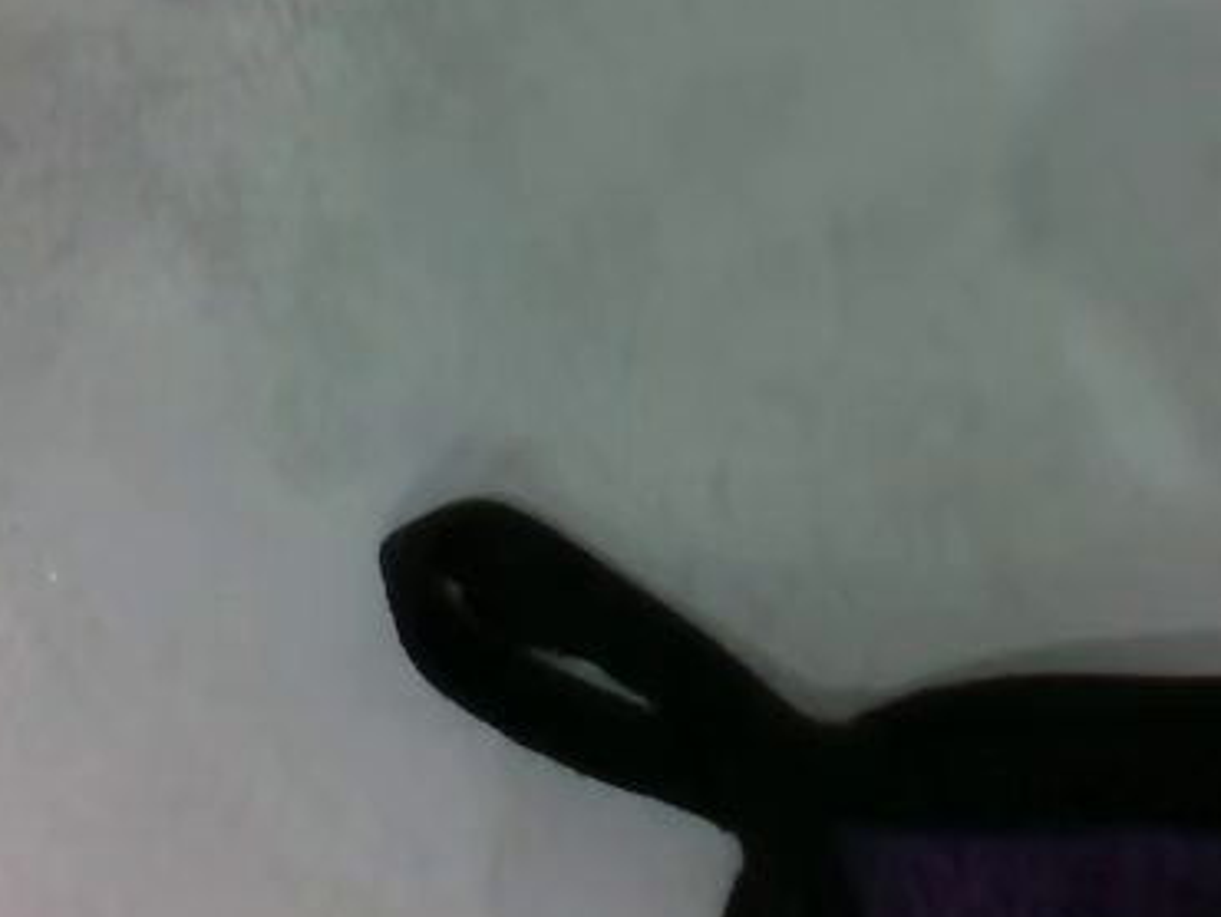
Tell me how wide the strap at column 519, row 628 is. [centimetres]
1.8 centimetres

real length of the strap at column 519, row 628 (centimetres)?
4.6 centimetres

